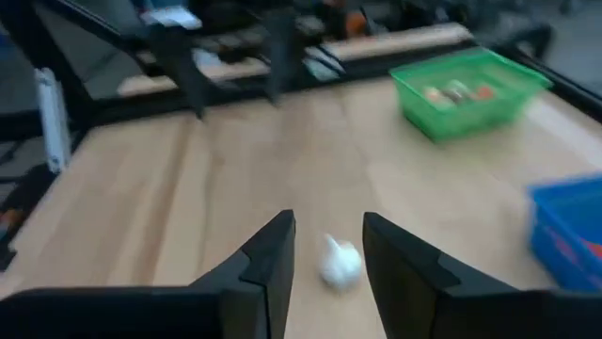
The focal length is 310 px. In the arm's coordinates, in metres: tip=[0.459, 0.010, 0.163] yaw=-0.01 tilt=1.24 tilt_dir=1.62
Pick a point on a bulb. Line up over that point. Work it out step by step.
Bulb: pixel (340, 264)
Where the gripper would land: below the image
Gap right in the image: about -0.002 m
Gap up in the image: about 0.073 m
Image right, in the arm's axes = (cos(yaw), sin(yaw)) = (cos(-0.01), sin(-0.01)) = (1.000, -0.010)
Image up, in the arm's axes = (-sin(yaw), cos(yaw)) = (0.010, 1.000)
Move = gap right * image right + gap up * image up = -0.002 * (1.000, -0.010) + 0.073 * (0.010, 1.000) = (-0.001, 0.073) m
Goal = tip + move = (0.459, 0.010) + (-0.001, 0.073) = (0.458, 0.083) m
Distance to move = sqrt((-0.001)^2 + 0.073^2) = 0.073 m
Lined up already (within 0.02 m)? 0.073 >= 0.02, so no
